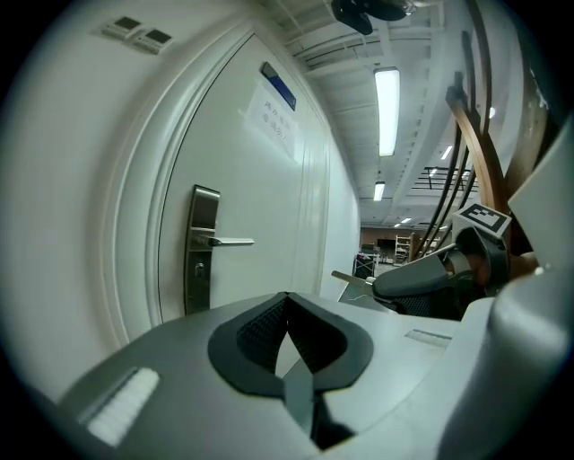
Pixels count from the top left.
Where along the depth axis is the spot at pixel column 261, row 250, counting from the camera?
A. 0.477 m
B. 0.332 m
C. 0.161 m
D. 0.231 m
A
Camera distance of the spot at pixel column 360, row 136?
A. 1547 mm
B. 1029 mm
A
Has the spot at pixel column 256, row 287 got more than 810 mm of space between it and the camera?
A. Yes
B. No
B
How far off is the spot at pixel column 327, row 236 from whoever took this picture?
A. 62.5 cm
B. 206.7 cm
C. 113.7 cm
C
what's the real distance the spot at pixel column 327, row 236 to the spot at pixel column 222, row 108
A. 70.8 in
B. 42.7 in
B
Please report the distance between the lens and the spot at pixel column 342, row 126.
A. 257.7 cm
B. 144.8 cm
B
